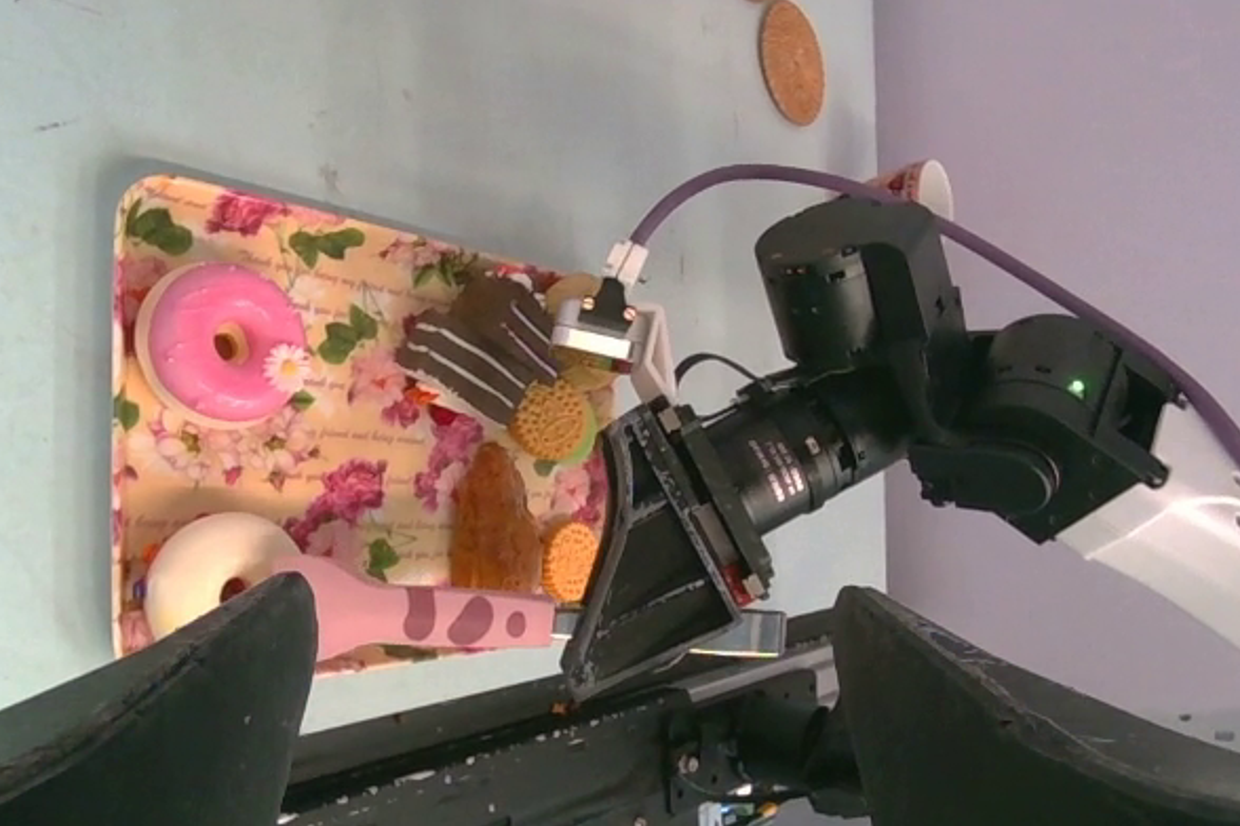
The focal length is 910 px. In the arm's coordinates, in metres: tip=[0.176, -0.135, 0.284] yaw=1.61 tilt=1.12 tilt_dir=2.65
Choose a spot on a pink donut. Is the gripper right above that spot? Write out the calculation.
Pink donut: pixel (216, 315)
Spot straight below the gripper: (42, 548)
Offset right in the image ≈ 0.053 m
Offset up in the image ≈ 0.093 m
Image right, in the arm's axes = (cos(yaw), sin(yaw)) = (cos(1.61), sin(1.61)) = (-0.039, 0.999)
Image up, in the arm's axes = (-sin(yaw), cos(yaw)) = (-0.999, -0.039)
Move = offset right × image right + offset up × image up = 0.053 × (-0.039, 0.999) + 0.093 × (-0.999, -0.039) = (-0.095, 0.049) m
Goal = tip + move = (0.176, -0.135) + (-0.095, 0.049) = (0.081, -0.086) m
Length of the move = √((-0.095)² + 0.049²) = 0.107 m
Lined up (within 0.02 m)? 0.107 ≥ 0.02, so no
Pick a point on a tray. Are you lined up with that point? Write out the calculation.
Tray: pixel (346, 470)
Spot straight below the gripper: (42, 548)
Offset right in the image ≈ 0.131 m
Offset up in the image ≈ 0.033 m
Image right, in the arm's axes = (cos(yaw), sin(yaw)) = (cos(1.61), sin(1.61)) = (-0.039, 0.999)
Image up, in the arm's axes = (-sin(yaw), cos(yaw)) = (-0.999, -0.039)
Move = offset right × image right + offset up × image up = 0.131 × (-0.039, 0.999) + 0.033 × (-0.999, -0.039) = (-0.038, 0.130) m
Goal = tip + move = (0.176, -0.135) + (-0.038, 0.130) = (0.138, -0.005) m
Length of the move = √((-0.038)² + 0.130²) = 0.135 m
Lined up (within 0.02 m)? 0.135 ≥ 0.02, so no
